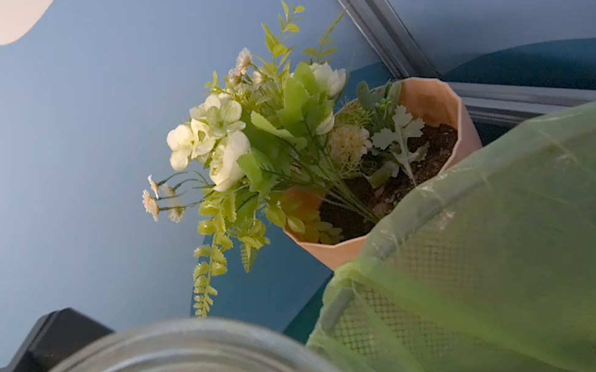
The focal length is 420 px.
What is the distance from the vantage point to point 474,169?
0.691 feet

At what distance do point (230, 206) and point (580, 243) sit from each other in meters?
0.234

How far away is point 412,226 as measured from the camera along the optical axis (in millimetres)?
218

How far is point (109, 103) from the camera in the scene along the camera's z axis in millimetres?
477

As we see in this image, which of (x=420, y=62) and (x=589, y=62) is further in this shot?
(x=420, y=62)

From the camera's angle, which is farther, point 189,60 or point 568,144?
point 189,60

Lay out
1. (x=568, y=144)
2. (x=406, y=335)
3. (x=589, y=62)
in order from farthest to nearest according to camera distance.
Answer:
(x=589, y=62) → (x=406, y=335) → (x=568, y=144)

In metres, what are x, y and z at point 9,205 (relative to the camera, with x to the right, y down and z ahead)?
(-0.355, 0.020, 0.443)

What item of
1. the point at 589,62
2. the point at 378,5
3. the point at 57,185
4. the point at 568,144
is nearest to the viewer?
the point at 568,144

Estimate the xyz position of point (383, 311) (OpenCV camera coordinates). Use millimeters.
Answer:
(39, 59, 222)

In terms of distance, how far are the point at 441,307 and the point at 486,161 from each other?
71mm

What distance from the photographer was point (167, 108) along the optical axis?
1.688ft

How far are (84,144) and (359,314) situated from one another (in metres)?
0.402

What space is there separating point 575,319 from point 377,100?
26.4 cm

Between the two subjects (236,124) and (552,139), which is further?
(236,124)

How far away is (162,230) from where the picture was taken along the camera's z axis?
0.553 meters

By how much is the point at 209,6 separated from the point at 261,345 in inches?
19.81

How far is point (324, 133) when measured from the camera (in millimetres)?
410

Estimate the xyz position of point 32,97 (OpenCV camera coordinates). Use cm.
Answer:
(-30.8, -9.9, 43.1)

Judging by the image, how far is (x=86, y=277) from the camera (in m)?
0.516

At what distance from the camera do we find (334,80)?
1.275ft

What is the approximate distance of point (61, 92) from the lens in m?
0.446

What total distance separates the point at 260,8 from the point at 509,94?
0.985ft
